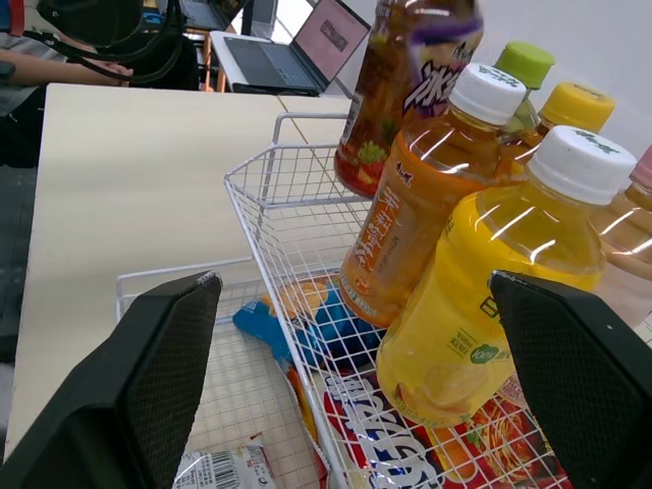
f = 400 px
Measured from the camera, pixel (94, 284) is 387 mm away.
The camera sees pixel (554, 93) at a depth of 199 mm.
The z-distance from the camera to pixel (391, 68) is 215 mm.
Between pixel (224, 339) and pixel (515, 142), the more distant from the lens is pixel (224, 339).
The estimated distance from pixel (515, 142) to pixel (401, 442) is 199 mm.
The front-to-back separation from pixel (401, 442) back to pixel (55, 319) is 92 mm.
